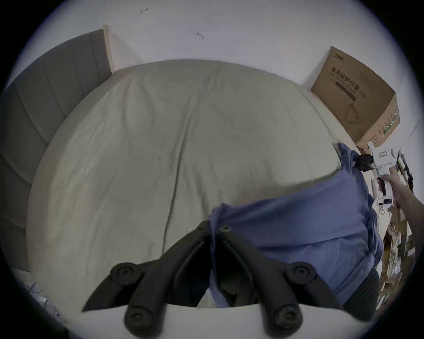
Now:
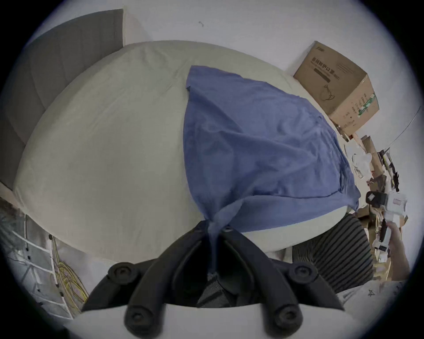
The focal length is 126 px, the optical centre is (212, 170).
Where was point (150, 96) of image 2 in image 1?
[139, 248]
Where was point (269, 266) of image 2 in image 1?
on the gripper
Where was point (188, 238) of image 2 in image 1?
on the gripper
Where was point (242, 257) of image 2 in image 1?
on the gripper
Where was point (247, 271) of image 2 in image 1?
on the gripper
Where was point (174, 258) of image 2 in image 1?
on the gripper
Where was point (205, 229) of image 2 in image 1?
on the gripper
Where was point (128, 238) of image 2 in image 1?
out of view
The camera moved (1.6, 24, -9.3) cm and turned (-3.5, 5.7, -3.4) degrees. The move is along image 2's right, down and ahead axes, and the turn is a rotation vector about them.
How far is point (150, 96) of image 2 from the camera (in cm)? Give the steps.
Same point in image 1: (139, 248)
Lens distortion: too large to triangulate
Depth by eye ≈ 21.2 cm
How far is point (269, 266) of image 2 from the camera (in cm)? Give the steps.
Same point in image 1: it moves with the camera, so can't triangulate
Depth by eye ≈ 4.7 cm
